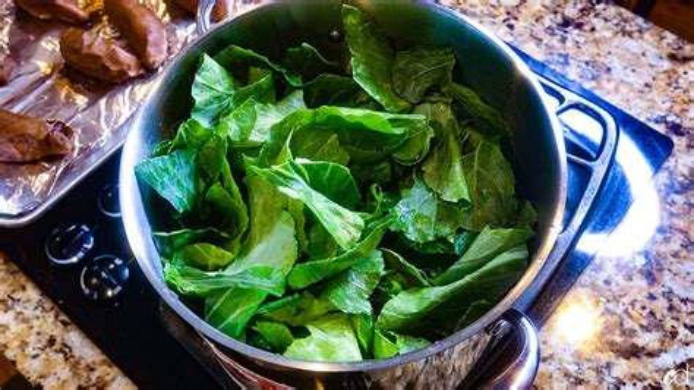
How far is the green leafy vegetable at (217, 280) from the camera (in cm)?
66.6
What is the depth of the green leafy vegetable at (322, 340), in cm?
66.3
